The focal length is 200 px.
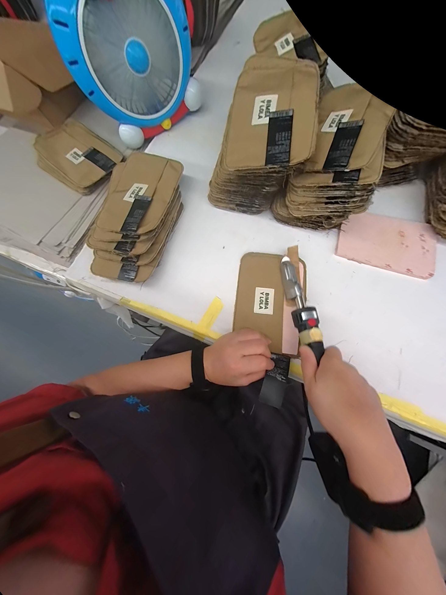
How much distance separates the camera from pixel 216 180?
39.7 cm

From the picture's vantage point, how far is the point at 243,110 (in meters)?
0.320

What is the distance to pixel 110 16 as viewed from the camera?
361 mm

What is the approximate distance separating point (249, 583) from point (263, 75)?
2.043 feet

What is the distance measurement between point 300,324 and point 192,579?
0.274 m

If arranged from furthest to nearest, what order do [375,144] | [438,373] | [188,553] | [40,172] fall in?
[40,172]
[438,373]
[375,144]
[188,553]

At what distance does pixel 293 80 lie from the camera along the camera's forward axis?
0.318 meters

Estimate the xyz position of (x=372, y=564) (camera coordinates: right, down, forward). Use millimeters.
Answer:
(137, 245, 184)

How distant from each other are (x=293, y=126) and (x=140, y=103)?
437mm

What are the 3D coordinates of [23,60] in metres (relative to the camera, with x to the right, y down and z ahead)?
(-0.502, -0.595, 0.504)

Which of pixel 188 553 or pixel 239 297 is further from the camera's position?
pixel 239 297

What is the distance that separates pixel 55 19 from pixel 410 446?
175.0 cm

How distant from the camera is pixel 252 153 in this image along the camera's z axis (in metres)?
0.309

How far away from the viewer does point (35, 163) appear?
19.84 inches

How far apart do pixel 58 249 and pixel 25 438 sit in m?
0.394

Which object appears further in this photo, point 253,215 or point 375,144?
point 253,215

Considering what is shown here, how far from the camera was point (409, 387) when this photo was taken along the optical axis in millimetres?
331

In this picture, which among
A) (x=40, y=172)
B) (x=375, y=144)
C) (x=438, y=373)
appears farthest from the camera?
(x=40, y=172)

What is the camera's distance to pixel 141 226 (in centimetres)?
37.6

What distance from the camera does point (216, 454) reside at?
0.263 metres

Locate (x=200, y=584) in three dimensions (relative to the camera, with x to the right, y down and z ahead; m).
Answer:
(-0.017, 0.209, 0.146)

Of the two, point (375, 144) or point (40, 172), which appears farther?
point (40, 172)

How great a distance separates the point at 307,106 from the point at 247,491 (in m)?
0.531
